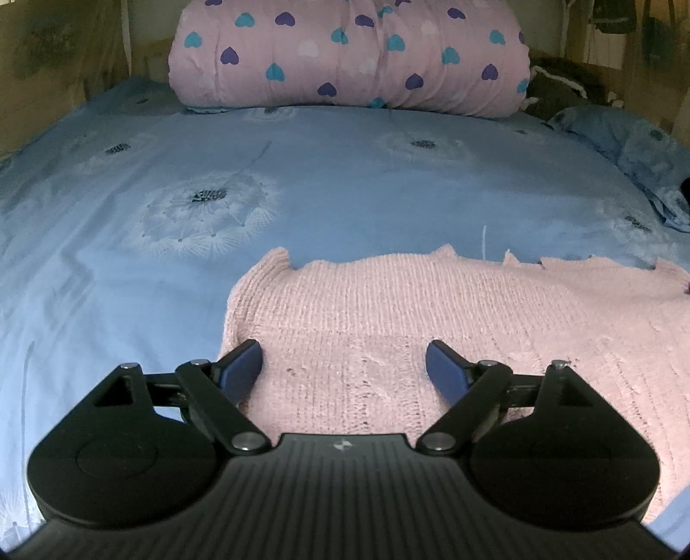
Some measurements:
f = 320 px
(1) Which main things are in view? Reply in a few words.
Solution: bed, blue sheet, pink knitwear, heart-patterned roll, black gripper
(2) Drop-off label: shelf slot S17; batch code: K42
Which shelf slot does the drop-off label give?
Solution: The label gives shelf slot S17.
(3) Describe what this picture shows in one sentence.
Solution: A black gripper faces a pale pink knitted garment lying on a bed with a blue dandelion-patterned sheet, with a pink heart-patterned roll at the far end.
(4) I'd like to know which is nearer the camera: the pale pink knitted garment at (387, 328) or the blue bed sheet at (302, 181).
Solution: pale pink knitted garment
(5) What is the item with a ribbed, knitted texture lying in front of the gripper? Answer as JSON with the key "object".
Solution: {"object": "pink knitted garment"}
